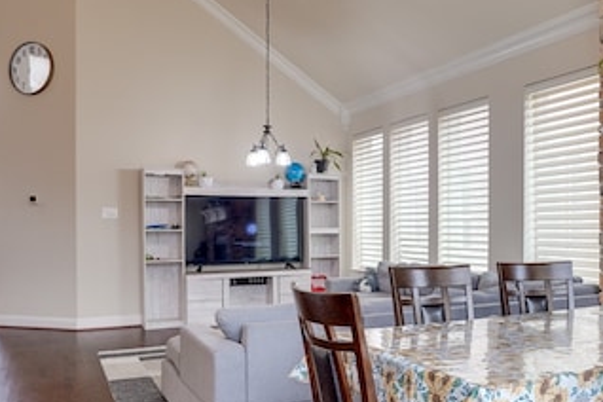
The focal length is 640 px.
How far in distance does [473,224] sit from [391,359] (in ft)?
15.2

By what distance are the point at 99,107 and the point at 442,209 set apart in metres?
3.99

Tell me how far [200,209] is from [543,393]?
652 centimetres

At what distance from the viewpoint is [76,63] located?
7621 mm

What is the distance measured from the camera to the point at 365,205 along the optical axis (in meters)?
8.45

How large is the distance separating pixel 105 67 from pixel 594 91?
539 cm

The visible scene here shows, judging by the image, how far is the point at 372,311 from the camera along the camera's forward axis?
3.49 meters

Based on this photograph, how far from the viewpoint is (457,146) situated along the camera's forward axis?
21.4ft

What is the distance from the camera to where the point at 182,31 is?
8.24 metres

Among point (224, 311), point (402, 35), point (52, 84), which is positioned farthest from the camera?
point (52, 84)

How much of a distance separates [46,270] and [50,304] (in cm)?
38

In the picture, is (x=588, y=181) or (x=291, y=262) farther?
(x=291, y=262)

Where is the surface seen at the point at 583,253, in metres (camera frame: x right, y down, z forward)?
(2.22, 0.41, 4.77)

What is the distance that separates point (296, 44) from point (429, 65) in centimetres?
199

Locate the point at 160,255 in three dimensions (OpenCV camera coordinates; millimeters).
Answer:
(-1587, 644, 7857)

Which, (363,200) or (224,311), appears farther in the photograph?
(363,200)

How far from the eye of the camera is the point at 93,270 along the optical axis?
25.0 ft

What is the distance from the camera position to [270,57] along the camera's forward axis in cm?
863

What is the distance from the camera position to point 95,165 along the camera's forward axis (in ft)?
25.3

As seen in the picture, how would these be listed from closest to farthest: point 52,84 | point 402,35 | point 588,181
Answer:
point 588,181 < point 402,35 < point 52,84

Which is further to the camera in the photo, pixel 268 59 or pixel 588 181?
pixel 268 59

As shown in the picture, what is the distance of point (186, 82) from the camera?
8.23 meters

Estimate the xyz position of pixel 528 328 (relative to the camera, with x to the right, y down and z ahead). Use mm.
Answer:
(852, 481, 2292)
